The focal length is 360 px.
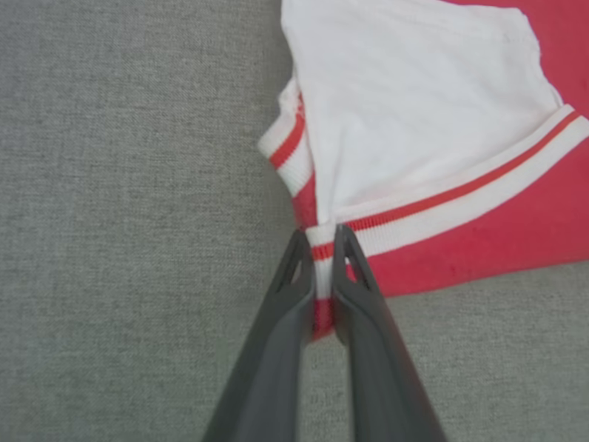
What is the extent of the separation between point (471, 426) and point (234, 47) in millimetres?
184

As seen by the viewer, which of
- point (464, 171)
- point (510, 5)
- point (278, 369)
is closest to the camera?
point (278, 369)

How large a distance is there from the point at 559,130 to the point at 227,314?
0.17 meters

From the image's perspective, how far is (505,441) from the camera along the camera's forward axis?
141 mm

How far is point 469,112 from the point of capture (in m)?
0.15

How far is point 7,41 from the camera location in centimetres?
14.3

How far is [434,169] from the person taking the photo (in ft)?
0.47

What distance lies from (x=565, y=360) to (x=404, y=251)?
0.290ft

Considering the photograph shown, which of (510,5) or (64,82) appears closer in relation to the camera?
(64,82)

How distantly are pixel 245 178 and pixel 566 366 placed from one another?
158mm

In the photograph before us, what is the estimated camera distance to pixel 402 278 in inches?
5.59

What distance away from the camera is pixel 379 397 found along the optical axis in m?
0.06

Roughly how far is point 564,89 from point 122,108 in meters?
0.21

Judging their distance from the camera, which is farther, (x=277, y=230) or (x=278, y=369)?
(x=277, y=230)

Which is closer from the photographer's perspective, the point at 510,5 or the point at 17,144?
the point at 17,144

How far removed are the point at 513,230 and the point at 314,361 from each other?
0.10 m

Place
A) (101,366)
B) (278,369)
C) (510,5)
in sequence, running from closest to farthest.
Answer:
1. (278,369)
2. (101,366)
3. (510,5)

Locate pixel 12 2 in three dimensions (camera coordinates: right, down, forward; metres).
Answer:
(-0.117, -0.091, 0.147)

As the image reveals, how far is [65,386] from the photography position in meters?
0.12

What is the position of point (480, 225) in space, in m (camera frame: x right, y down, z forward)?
(0.079, 0.002, 0.150)

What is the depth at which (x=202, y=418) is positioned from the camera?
12.7cm

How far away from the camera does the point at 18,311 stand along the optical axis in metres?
0.12

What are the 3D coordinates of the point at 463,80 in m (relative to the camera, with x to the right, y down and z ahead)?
(0.077, -0.064, 0.159)
